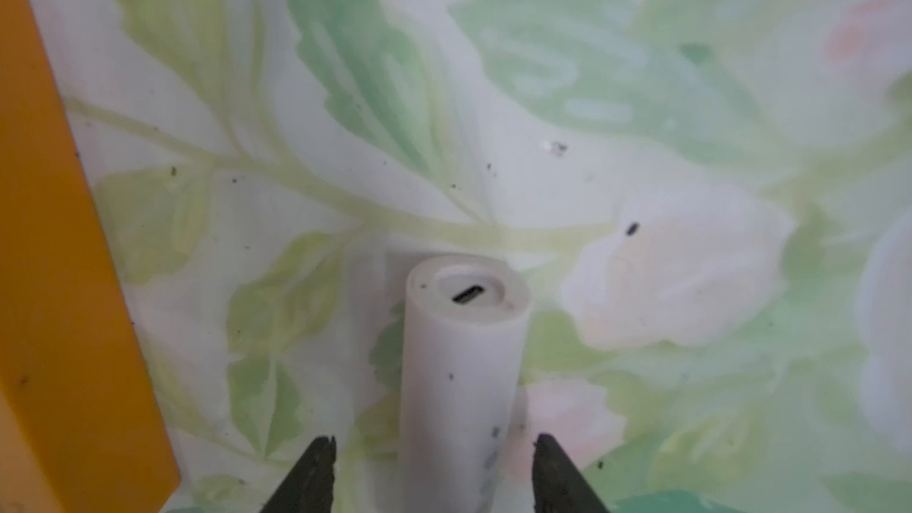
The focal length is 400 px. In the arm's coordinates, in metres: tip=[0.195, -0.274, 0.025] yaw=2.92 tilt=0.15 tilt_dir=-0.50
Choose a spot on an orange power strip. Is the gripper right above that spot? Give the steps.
Orange power strip: pixel (27, 453)
Where the gripper would land: (437, 461)
Error right in the image: about -0.091 m
Error up in the image: about 0.007 m
Image right, in the arm's axes = (cos(yaw), sin(yaw)) = (cos(2.92), sin(2.92)) = (-0.976, 0.220)
Image up, in the arm's axes = (-sin(yaw), cos(yaw)) = (-0.220, -0.976)
Move = error right * image right + error up * image up = -0.091 * (-0.976, 0.220) + 0.007 * (-0.220, -0.976) = (0.087, -0.027) m
New position = tip + move = (0.195, -0.274) + (0.087, -0.027) = (0.282, -0.301) m
Distance to move = sqrt(0.087^2 + (-0.027)^2) = 0.091 m
Lined up (within 0.02 m)? 0.091 >= 0.02, so no
